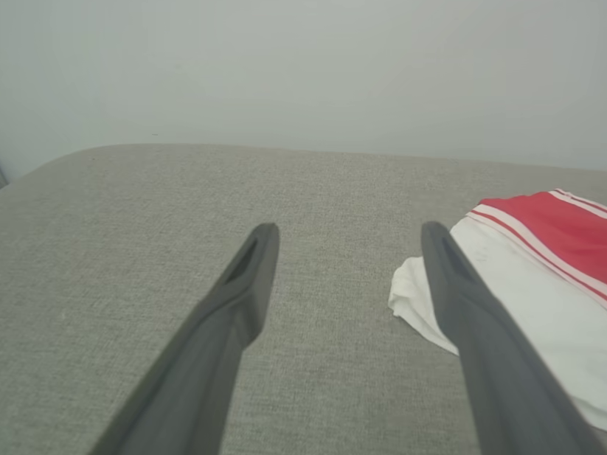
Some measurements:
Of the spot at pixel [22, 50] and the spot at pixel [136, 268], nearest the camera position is the spot at pixel [136, 268].
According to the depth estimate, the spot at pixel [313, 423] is seventeen centimetres from the camera.
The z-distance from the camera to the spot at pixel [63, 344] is twenty-two centimetres.
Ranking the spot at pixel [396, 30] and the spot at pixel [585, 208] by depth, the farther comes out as the spot at pixel [396, 30].
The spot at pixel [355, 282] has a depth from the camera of twenty-three centimetres.
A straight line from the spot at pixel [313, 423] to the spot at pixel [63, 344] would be fifteen centimetres long.
